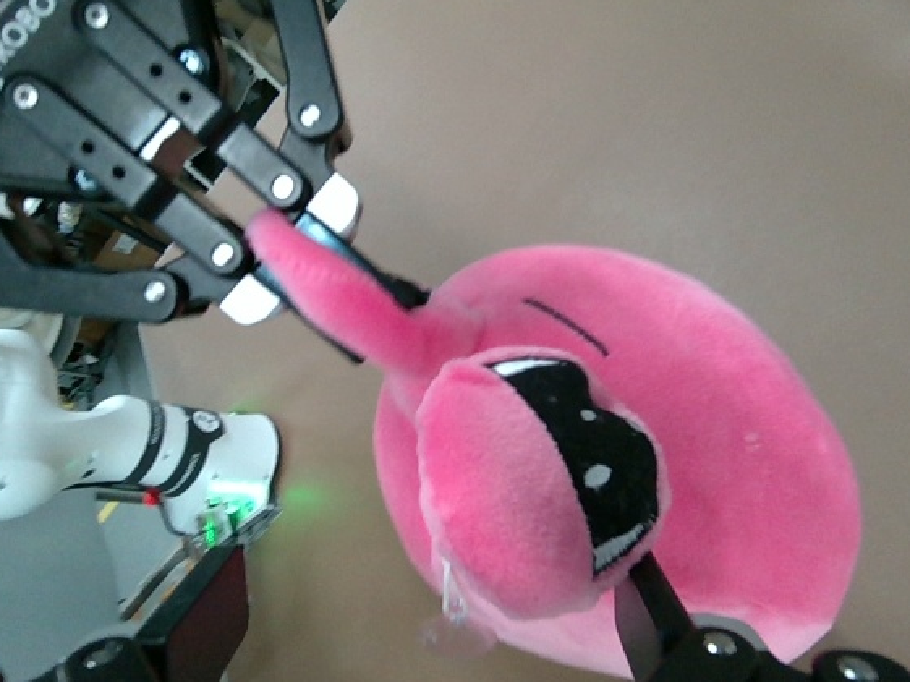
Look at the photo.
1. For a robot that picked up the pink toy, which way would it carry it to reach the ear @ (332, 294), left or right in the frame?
Left
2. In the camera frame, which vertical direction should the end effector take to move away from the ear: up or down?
Down
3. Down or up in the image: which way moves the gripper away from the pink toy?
Down
